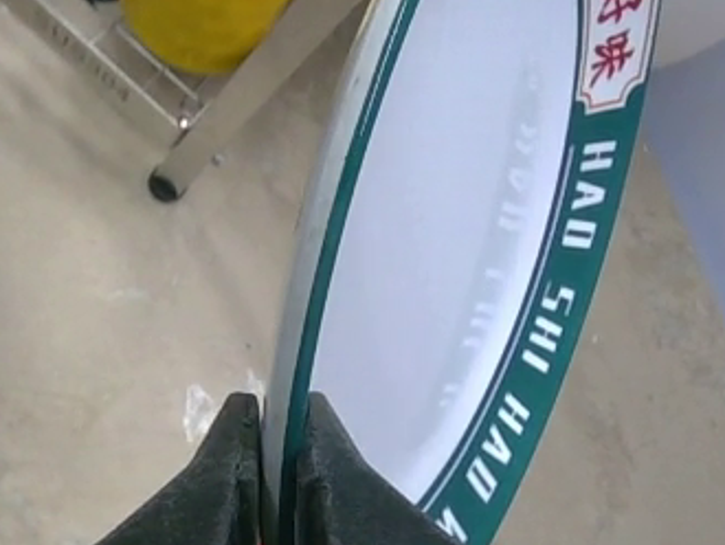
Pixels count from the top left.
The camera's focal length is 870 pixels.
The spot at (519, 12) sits eight inches from the camera.
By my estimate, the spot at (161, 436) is nineteen inches from the camera.
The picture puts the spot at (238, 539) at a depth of four inches.
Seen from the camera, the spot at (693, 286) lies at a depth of twenty-nine inches.
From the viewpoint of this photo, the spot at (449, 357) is nine inches away.
